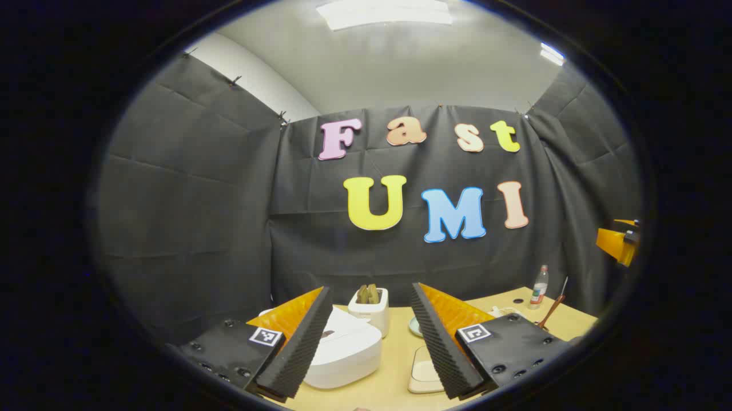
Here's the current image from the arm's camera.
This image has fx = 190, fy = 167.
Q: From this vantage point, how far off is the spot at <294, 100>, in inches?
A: Estimated at 91.7 in.
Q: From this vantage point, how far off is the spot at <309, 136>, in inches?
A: Estimated at 49.1 in.
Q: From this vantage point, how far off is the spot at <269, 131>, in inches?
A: Estimated at 46.2 in.
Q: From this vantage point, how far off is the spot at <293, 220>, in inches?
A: Estimated at 42.6 in.
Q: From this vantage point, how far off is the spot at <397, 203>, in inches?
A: Estimated at 38.8 in.
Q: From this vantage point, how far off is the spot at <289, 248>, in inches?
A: Estimated at 40.9 in.
